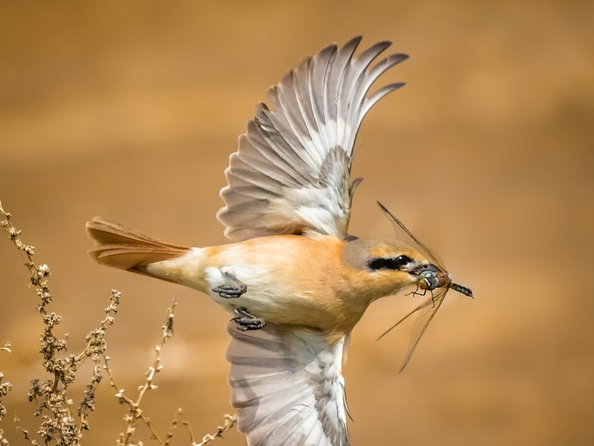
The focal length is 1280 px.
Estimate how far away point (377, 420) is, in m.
0.80
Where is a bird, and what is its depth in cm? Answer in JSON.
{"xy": [297, 279], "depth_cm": 58.1}
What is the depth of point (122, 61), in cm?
76.0
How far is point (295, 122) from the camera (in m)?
0.59
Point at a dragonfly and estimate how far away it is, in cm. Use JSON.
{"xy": [424, 288], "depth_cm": 58.8}
